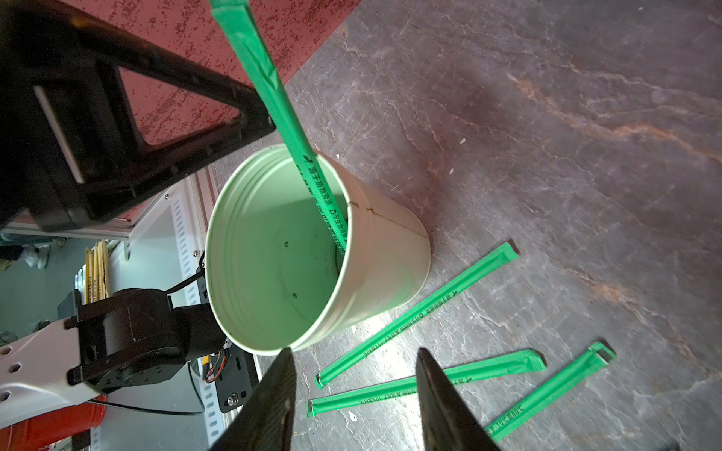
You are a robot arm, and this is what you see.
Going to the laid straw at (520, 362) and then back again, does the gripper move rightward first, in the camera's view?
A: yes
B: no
A

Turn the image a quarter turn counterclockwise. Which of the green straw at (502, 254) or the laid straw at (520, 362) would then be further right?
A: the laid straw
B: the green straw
A

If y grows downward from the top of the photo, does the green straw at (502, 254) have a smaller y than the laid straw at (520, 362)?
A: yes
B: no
A

